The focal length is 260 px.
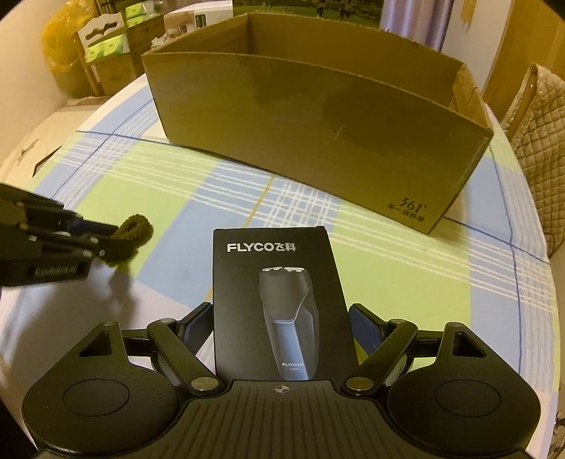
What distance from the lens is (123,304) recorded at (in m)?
0.19

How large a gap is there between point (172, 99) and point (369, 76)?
0.883ft

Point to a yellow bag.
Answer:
(60, 46)

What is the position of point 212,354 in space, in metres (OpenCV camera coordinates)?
(-0.049, 0.077, 0.170)

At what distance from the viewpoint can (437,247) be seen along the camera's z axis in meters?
0.23

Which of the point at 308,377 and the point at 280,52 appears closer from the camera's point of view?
the point at 308,377

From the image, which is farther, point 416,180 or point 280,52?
point 280,52

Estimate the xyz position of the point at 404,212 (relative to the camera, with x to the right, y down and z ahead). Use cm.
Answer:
(11.4, -3.0, 22.6)

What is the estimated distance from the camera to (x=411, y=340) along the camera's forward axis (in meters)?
0.08

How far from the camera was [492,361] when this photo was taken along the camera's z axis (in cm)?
5.4

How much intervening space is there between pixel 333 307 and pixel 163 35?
1311 millimetres

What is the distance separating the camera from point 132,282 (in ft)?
0.67

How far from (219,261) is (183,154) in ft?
0.71

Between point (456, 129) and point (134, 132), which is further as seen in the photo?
point (134, 132)

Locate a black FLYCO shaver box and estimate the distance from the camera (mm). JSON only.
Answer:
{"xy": [279, 304], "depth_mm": 127}

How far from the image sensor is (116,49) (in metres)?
0.72

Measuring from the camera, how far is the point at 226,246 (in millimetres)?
146

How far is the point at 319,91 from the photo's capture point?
170 millimetres

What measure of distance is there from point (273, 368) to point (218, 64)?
0.23 meters
